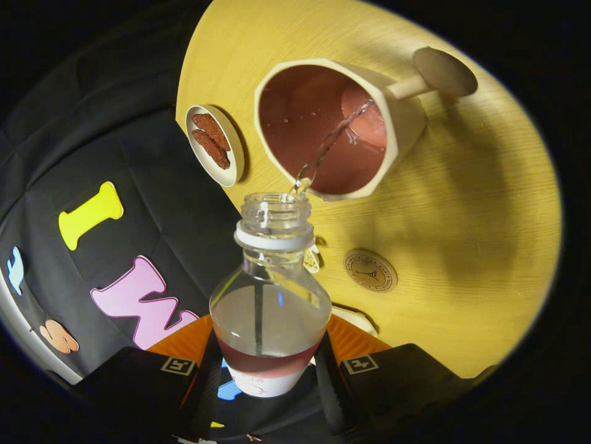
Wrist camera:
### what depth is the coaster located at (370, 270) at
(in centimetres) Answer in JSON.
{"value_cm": 31.6}

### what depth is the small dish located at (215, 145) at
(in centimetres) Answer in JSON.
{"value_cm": 37.9}

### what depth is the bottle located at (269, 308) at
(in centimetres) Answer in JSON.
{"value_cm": 8.1}

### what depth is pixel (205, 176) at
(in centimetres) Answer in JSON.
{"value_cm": 62.4}

